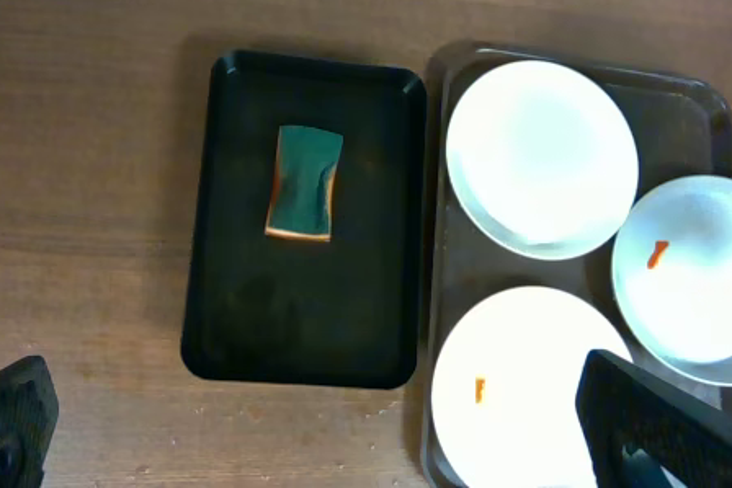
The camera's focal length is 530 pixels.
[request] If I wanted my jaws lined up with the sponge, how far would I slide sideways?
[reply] Looks like 1.1 centimeters left.
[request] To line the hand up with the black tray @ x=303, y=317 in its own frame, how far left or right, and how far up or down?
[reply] The gripper should go 1.6 centimeters left and 22.5 centimeters down.
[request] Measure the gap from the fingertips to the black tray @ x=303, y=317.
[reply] Distance is 37.1 centimeters.
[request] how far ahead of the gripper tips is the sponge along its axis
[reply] Estimated 36.3 centimeters.
